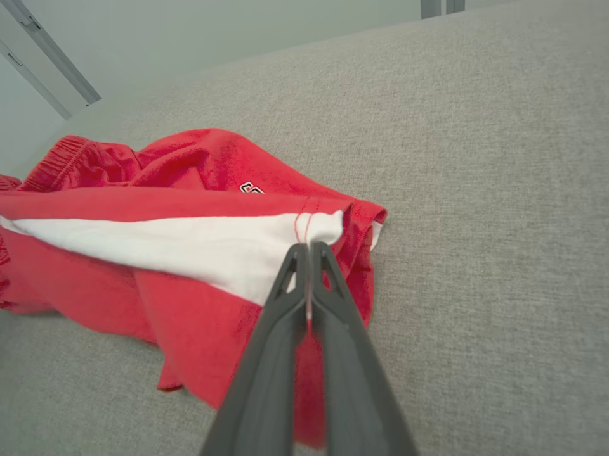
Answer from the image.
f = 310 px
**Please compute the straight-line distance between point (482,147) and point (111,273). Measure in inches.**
8.6 in

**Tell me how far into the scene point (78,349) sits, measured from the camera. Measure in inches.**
7.9 in

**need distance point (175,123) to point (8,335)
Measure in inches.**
9.4 in

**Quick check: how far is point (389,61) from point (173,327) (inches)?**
10.7 in

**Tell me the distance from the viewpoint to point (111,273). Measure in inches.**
6.6 in

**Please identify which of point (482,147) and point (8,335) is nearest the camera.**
point (482,147)

